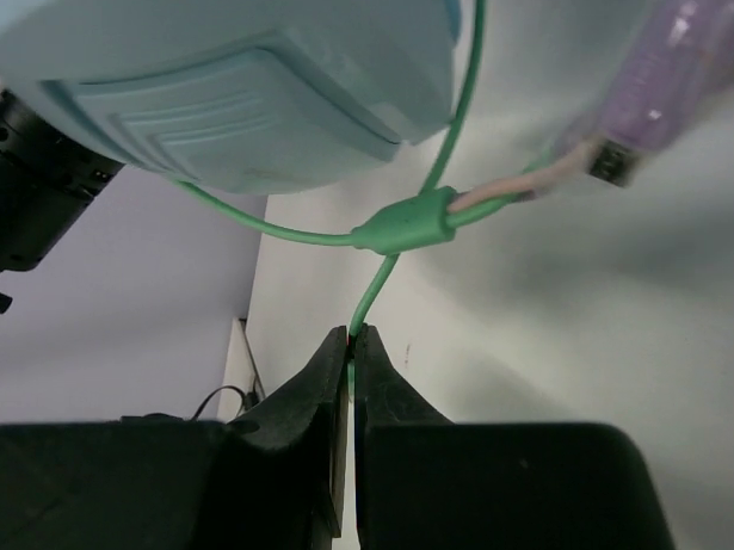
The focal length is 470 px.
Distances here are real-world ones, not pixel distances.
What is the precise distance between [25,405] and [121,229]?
303 mm

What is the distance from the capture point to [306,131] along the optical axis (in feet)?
0.368

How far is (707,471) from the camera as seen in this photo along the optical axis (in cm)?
11.1

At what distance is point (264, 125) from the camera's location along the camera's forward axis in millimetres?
107

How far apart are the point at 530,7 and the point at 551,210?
0.089 metres

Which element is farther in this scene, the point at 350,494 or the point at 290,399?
the point at 290,399

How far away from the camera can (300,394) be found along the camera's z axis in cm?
9.1

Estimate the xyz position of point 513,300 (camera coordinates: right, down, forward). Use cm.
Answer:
(5.7, 1.0, 18.1)

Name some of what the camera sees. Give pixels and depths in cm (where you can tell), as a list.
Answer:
- purple robot cable [682,59]
- thin pale-green cable [466,106]
- ear cup [251,82]: 9.4 cm

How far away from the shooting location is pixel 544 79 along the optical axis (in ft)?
0.584

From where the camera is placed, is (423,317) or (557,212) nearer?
(557,212)

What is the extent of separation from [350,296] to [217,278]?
1.470 feet

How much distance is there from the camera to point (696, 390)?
0.116 metres

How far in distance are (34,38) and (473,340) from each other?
0.172m

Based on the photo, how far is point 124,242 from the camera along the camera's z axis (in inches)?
26.13

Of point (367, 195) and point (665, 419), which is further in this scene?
point (367, 195)

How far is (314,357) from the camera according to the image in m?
0.115

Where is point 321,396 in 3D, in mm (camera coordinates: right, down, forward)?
(-9, 23, 89)
